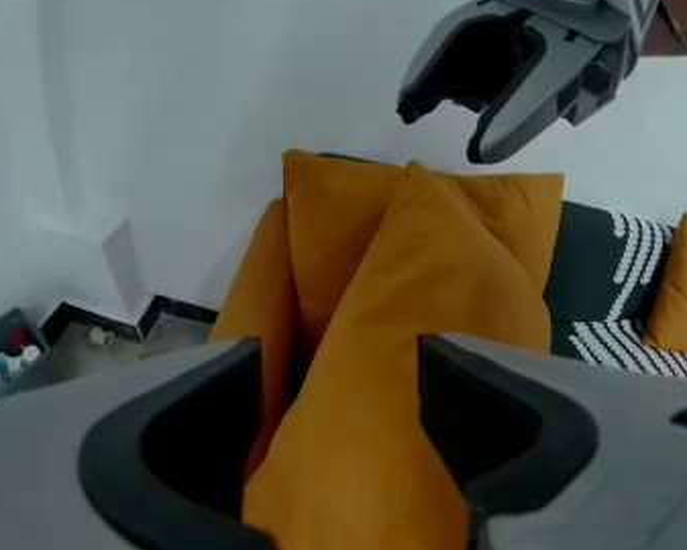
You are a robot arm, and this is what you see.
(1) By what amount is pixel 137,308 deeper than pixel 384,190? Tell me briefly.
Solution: Measured from the camera, pixel 137,308 sits behind pixel 384,190 by 53.9 centimetres.
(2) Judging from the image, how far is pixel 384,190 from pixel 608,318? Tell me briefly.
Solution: Going straight from pixel 384,190 to pixel 608,318 covers 83.7 centimetres.
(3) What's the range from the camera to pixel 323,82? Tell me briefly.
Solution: The camera sees pixel 323,82 at a depth of 48.2 centimetres.
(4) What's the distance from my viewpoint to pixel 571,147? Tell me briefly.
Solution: Measured from the camera, pixel 571,147 is 56.3 centimetres away.
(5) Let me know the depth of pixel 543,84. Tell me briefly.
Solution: The depth of pixel 543,84 is 12.1 centimetres.
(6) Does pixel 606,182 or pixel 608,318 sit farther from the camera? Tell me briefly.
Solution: From the camera's viewpoint, the farther of pixel 606,182 and pixel 608,318 is pixel 608,318.
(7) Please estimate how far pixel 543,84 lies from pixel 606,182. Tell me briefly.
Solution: Measured in 3D, the distance from pixel 543,84 to pixel 606,182 is 77.5 centimetres.
